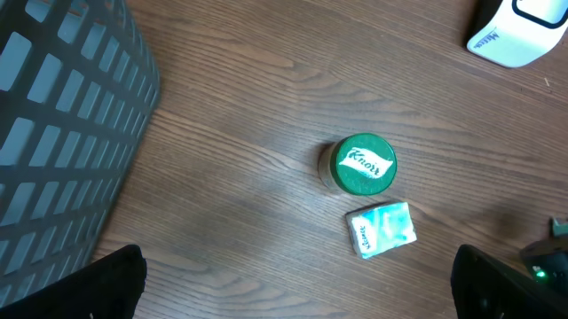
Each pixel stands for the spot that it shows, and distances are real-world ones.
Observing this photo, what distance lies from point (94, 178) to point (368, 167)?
0.26m

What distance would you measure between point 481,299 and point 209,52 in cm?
37.8

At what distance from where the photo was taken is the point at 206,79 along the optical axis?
37.2cm

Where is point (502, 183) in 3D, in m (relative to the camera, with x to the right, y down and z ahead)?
(0.306, 0.033, 0.400)

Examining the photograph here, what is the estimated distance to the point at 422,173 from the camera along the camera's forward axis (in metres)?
0.39

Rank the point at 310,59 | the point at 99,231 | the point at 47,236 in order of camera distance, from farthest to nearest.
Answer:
the point at 310,59 → the point at 99,231 → the point at 47,236

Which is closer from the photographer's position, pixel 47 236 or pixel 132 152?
pixel 47 236

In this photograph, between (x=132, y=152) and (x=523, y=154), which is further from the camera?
(x=523, y=154)

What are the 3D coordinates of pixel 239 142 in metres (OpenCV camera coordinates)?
(-0.058, -0.023, 0.370)

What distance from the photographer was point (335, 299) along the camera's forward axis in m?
0.37

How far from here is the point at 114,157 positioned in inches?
10.61

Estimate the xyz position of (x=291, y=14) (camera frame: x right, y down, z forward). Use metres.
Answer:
(0.009, -0.198, 0.390)

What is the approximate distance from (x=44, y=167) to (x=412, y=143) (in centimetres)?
38.8

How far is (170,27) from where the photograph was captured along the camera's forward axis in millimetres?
373

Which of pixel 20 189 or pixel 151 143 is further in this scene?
pixel 151 143

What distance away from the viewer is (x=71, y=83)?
17.3cm

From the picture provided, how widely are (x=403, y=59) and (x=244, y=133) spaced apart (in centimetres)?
24.3

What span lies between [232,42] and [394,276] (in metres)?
0.38

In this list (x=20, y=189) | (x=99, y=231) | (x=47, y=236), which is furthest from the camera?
(x=99, y=231)

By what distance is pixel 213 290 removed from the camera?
354mm

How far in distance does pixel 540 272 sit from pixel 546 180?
244 mm

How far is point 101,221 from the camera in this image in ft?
1.02

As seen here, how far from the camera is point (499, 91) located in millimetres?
410
